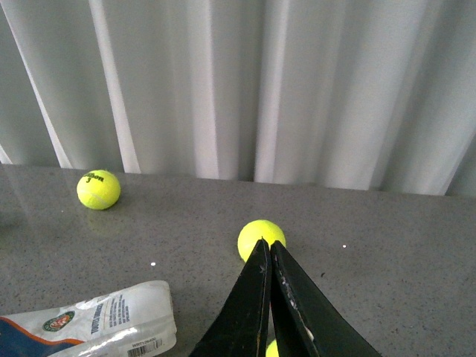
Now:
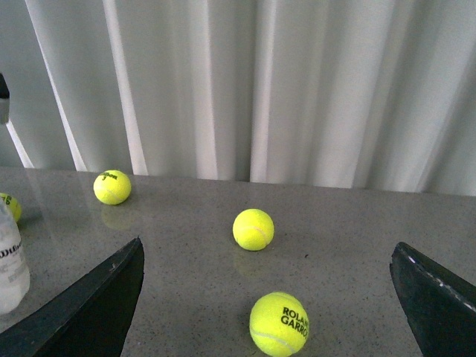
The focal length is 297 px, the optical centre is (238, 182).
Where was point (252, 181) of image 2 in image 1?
[257, 180]
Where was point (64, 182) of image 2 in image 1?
[46, 182]
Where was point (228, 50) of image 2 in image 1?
[233, 31]
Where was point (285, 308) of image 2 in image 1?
out of view
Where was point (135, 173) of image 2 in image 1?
[126, 171]
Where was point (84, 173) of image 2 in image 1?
[68, 171]
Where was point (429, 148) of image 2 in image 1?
[459, 147]
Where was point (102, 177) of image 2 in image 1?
[86, 179]
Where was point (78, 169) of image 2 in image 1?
[62, 166]
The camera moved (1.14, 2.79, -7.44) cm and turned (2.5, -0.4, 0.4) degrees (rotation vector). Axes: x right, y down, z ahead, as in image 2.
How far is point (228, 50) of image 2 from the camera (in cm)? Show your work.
Match in image 1: (233, 31)
Lens distortion: small
Without the rotation = (233, 31) rotated by (-2.5, 0.4, -0.4) degrees = (234, 47)
Parallax in x = 234 - 228 = 6 px, too small to triangulate
Depth by eye ≈ 55.7 cm
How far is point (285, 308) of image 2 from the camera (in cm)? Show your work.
Match in image 1: out of view, so can't triangulate
Depth by eye ≈ 32.5 cm
